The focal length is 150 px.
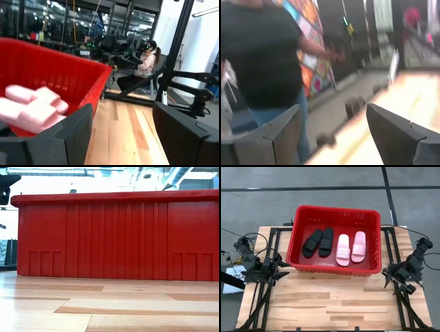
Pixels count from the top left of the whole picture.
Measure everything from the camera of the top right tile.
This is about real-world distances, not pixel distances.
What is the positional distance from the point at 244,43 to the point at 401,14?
67.5cm

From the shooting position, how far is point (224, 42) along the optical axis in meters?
0.504

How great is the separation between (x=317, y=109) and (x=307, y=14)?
1.598 m

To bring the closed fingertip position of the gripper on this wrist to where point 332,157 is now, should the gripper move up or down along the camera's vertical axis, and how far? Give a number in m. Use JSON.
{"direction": "down", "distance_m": 0.165}

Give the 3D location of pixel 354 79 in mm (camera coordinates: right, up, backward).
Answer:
(558, 58, -3563)

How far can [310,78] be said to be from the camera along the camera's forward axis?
267.2 centimetres

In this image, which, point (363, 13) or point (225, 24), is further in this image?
point (363, 13)

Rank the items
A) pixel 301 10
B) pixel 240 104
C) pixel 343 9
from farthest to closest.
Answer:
1. pixel 343 9
2. pixel 301 10
3. pixel 240 104

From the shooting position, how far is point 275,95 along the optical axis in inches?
24.93

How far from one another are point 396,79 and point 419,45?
0.189 metres

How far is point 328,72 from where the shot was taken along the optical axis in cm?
302.0

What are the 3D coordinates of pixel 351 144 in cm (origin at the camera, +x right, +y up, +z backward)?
(5.5, -16.3, -39.7)

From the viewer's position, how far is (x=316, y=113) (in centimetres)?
244.1

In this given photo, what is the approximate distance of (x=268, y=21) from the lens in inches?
22.03

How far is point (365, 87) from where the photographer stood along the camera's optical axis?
3.008 metres

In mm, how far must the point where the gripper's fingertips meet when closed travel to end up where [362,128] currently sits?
371

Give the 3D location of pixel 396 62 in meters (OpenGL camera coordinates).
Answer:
(0.321, 0.100, -0.752)

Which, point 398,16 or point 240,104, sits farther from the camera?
point 240,104

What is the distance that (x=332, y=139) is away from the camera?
0.415m

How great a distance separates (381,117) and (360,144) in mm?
339

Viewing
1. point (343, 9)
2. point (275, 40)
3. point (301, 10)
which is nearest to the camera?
point (275, 40)

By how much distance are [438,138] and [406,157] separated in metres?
0.016

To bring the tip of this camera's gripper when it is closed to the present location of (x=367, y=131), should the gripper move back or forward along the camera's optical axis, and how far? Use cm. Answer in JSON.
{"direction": "forward", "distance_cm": 32.1}

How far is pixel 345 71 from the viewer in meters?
3.506

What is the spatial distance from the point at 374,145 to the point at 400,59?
20.79 inches

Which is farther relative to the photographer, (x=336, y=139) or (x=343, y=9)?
(x=343, y=9)

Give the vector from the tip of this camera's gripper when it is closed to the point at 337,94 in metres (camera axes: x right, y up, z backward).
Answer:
(0.122, -0.229, -2.850)
